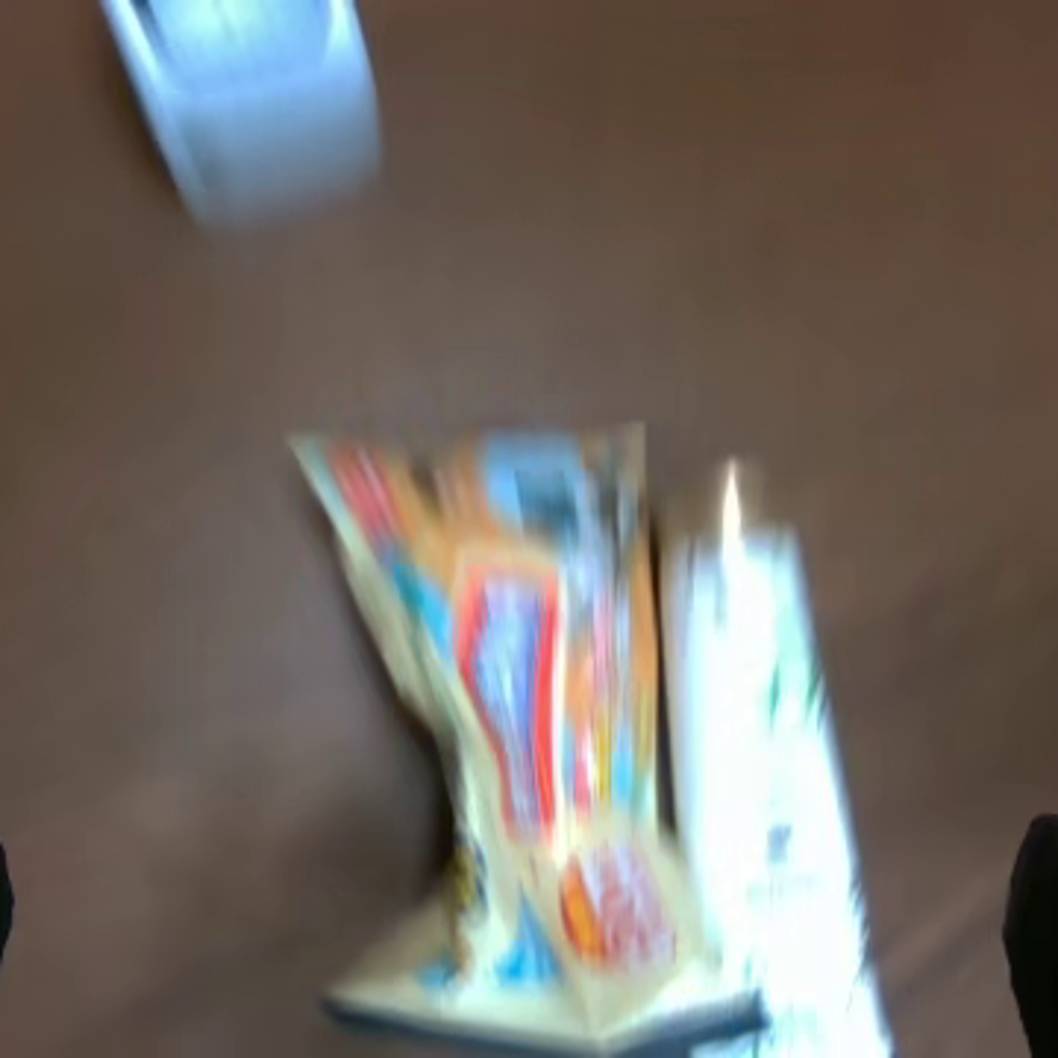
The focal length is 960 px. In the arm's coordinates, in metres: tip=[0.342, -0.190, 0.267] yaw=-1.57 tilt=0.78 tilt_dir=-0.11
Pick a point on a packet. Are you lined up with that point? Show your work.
Packet: pixel (556, 956)
Where the gripper would land if lowered vertically: (407, 852)
Offset right in the image ~ 0.049 m
Offset up in the image ~ -0.032 m
Image right, in the arm's axes = (cos(yaw), sin(yaw)) = (cos(-1.57), sin(-1.57)) = (0.001, -1.000)
Image up, in the arm's axes = (-sin(yaw), cos(yaw)) = (1.000, 0.001)
Move = offset right * image right + offset up * image up = 0.049 * (0.001, -1.000) + (-0.032) * (1.000, 0.001) = (-0.032, -0.049) m
New position = tip + move = (0.342, -0.190) + (-0.032, -0.049) = (0.310, -0.239) m
Length of the move = sqrt((-0.032)**2 + (-0.049)**2) = 0.059 m
Lined up (within 0.02 m)? 0.059 >= 0.02, so no
